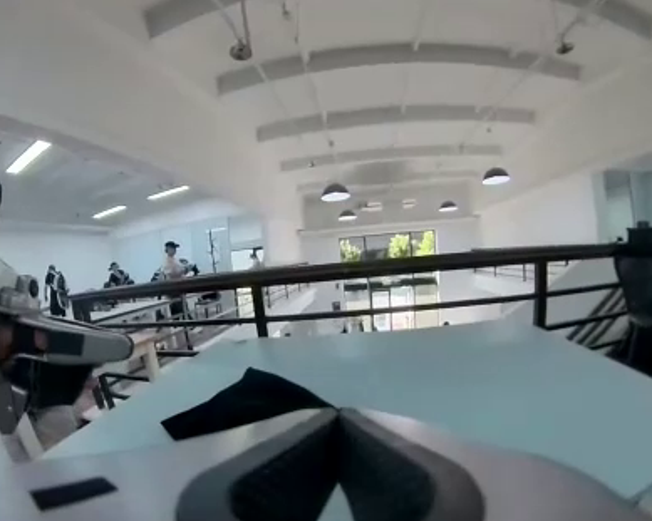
Prompt: The point at 269,59 and the point at 367,270: which one is nearer to the camera? Reply in plain English.
Response: Of the point at 269,59 and the point at 367,270, nearest the camera position is the point at 367,270.

Prompt: At what distance from the camera does the point at 295,121 appear in feet? No need to be exact. Reply in plain English.
Response: The distance between the lens and the point at 295,121 is 15 feet.

Prompt: If I drew a straight line from the point at 327,362 to the point at 277,86, how long would it be in feet? No need to be exact. Reply in plain English.
Response: A straight line from the point at 327,362 to the point at 277,86 would be 14 feet long.

Prompt: i need the depth for the point at 399,51
I need it in feet. No need to be exact. Reply in plain English.
Response: The distance between the lens and the point at 399,51 is 10 feet.

Prompt: Say which is nearer to the lens: the point at 391,404 or the point at 277,86. Reply in plain English.
Response: From the camera's viewpoint, the closer of the point at 391,404 and the point at 277,86 is the point at 391,404.

Prompt: How far is the point at 327,362 from where the picture was taken in feet? No need to be exact. Reply in plain English.
Response: The point at 327,362 sits 2 feet from the camera.

